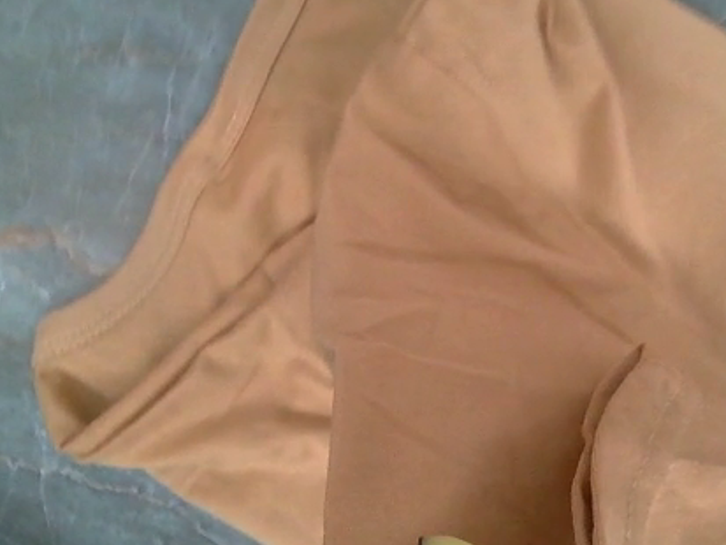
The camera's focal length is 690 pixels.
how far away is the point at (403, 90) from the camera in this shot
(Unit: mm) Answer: 214mm.
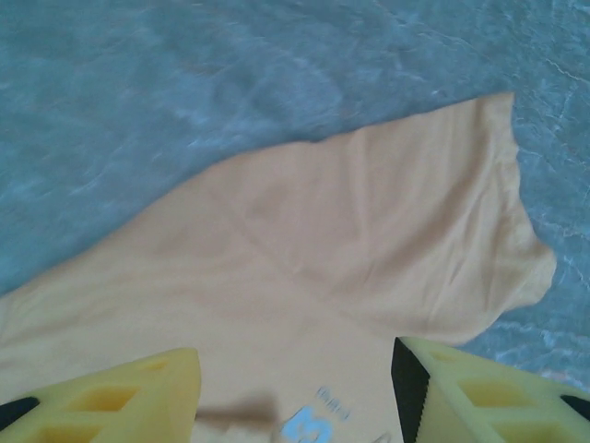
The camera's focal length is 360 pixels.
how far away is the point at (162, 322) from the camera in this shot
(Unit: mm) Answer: 211mm.
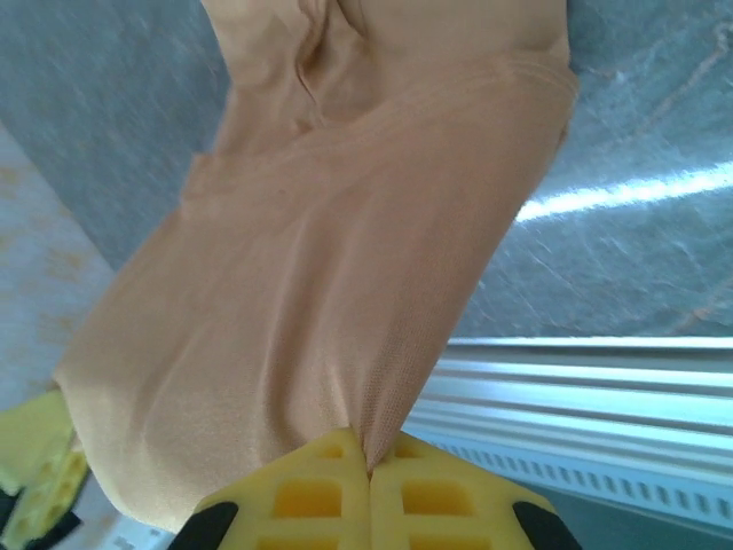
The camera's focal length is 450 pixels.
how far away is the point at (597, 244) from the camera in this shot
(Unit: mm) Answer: 230mm.
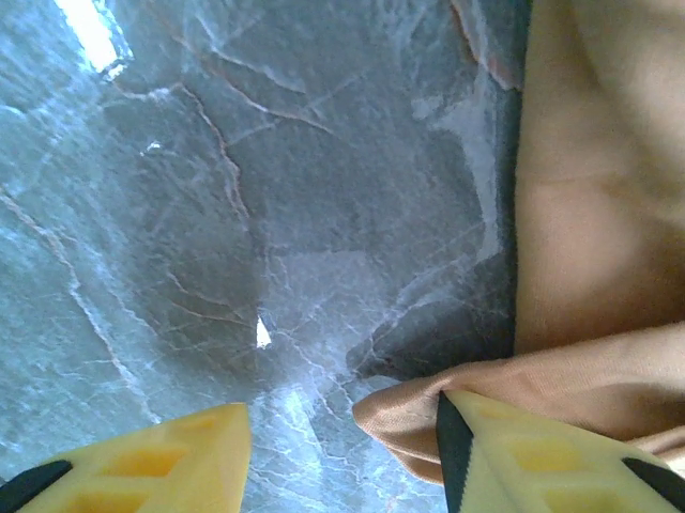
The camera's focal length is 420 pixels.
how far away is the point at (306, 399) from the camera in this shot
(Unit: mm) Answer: 104mm.
